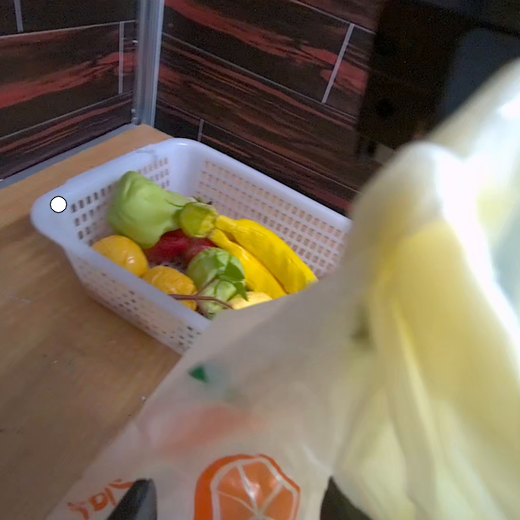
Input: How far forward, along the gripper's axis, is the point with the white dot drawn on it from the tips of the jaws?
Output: 267 millimeters
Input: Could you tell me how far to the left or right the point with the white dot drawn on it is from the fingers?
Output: left 163 millimeters
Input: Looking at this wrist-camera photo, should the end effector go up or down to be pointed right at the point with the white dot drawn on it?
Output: up
